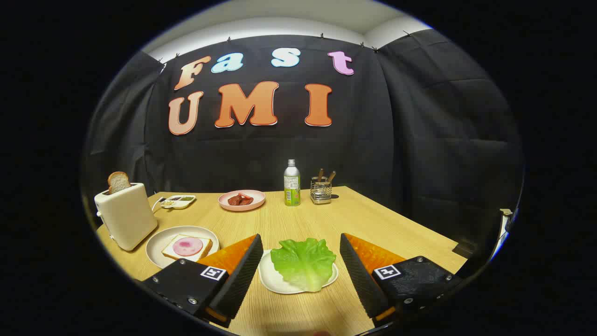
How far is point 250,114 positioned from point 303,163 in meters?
0.435

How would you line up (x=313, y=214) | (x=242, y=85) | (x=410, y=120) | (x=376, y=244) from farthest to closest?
1. (x=242, y=85)
2. (x=410, y=120)
3. (x=313, y=214)
4. (x=376, y=244)

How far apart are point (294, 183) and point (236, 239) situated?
30.1 centimetres

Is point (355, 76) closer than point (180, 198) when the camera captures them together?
No

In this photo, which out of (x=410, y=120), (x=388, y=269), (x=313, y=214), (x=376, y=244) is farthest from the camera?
(x=410, y=120)

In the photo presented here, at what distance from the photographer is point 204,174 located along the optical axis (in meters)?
0.788

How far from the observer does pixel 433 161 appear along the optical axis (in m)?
0.562

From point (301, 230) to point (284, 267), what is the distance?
0.172 metres

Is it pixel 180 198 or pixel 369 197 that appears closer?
pixel 180 198

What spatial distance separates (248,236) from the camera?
35.5cm

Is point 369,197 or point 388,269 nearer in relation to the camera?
point 388,269

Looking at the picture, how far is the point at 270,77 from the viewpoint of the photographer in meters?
0.710

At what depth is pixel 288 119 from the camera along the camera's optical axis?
783 mm

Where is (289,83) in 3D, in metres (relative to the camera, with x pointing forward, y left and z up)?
(0.733, 0.070, 0.595)

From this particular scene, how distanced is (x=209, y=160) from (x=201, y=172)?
0.107m

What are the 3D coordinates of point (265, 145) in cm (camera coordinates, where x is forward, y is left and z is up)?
(80.1, 20.0, 18.0)

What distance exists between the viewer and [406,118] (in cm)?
65.5

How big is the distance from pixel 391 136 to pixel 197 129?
1149mm

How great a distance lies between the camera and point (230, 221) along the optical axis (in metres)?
0.429

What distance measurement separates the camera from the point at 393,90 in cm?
67.3

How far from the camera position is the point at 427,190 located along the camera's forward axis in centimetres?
58.9

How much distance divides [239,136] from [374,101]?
81.8 cm

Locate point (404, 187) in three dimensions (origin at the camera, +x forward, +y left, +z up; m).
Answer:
(0.734, -0.586, -0.086)
